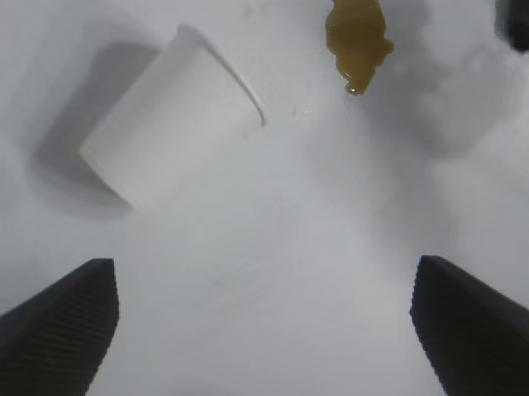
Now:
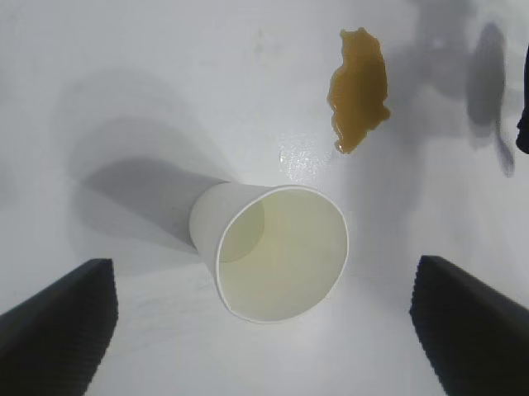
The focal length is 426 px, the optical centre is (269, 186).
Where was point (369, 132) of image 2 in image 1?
[377, 68]
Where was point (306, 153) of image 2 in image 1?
[319, 103]
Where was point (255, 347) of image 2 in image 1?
[317, 300]
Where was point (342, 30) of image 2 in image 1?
out of view
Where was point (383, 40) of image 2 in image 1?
out of view
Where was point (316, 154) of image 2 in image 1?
[329, 103]
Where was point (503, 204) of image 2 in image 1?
out of view
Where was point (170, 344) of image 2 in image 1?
[236, 311]
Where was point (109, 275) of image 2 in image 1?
on the gripper
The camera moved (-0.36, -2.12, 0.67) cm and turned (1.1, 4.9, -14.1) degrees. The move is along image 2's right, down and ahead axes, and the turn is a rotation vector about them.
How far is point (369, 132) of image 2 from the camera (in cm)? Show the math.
Same point in image 1: (377, 68)
Lens distortion: small
Without the rotation = (377, 68) rotated by (-1.1, -4.9, 14.1) degrees = (363, 104)
Shift in y = 104 - 132 = -28 px
Pixels from centre = 104 - 186 = -82 px
Depth = (focal length × move down - pixels from centre × move ahead) / shift = (426 × (-2.12) - (-82) × 0.67) / (-28) = (-903.12 - (-54.94)) / (-28) = -848.18 / (-28) = 30.3 cm
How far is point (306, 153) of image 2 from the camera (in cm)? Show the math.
Same point in image 1: (319, 103)
Lens distortion: small
Without the rotation = (319, 103) rotated by (-1.1, -4.9, 14.1) degrees = (300, 122)
Shift in y = 122 - 153 = -31 px
Pixels from centre = 122 - 186 = -64 px
Depth = (focal length × move down - pixels from centre × move ahead) / shift = (426 × (-2.12) - (-64) × 0.67) / (-31) = (-903.12 - (-42.88)) / (-31) = -860.24 / (-31) = 27.7 cm
